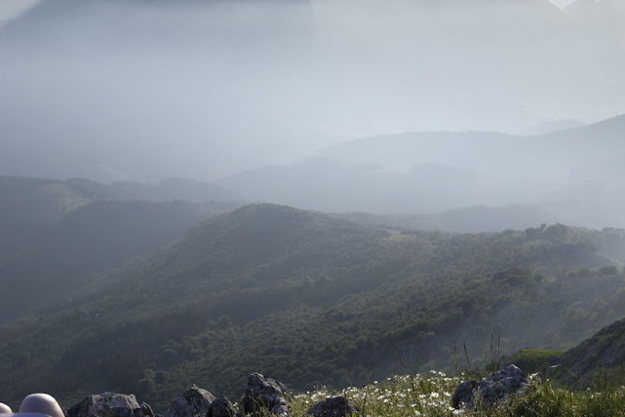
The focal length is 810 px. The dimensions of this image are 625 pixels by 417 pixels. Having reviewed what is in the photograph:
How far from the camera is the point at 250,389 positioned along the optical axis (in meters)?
14.5

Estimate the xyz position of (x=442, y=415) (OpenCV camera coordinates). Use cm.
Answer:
(145, 239, 929)

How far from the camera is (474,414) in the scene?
359 inches

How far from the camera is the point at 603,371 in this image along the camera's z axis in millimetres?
11214

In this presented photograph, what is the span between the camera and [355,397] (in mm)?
11551

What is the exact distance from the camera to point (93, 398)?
576 inches

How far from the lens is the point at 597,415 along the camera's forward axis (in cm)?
869

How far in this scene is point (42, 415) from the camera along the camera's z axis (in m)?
7.87

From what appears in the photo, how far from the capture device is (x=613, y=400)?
8872mm

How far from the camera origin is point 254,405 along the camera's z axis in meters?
13.2
